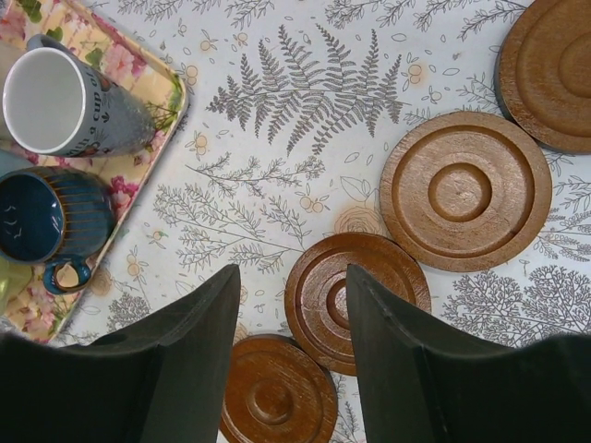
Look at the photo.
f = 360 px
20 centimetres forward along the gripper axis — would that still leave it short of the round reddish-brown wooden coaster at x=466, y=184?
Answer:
no
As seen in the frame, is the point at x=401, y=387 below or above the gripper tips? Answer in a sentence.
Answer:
In the frame, the point at x=401, y=387 is below the gripper tips.
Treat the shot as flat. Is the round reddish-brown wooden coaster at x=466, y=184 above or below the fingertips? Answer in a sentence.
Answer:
In the shot, the round reddish-brown wooden coaster at x=466, y=184 is above the fingertips.
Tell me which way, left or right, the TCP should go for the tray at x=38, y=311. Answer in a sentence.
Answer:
Horizontally, the tray at x=38, y=311 is offset from the gripper to the left.
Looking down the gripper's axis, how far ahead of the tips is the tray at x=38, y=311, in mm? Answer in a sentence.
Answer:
The along-axis distance from the fingertips to the tray at x=38, y=311 works out to 85 millimetres.
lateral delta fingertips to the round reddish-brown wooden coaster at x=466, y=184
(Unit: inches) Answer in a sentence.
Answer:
The left/right displacement of the round reddish-brown wooden coaster at x=466, y=184 relative to the tool tip is 4.7 inches right.
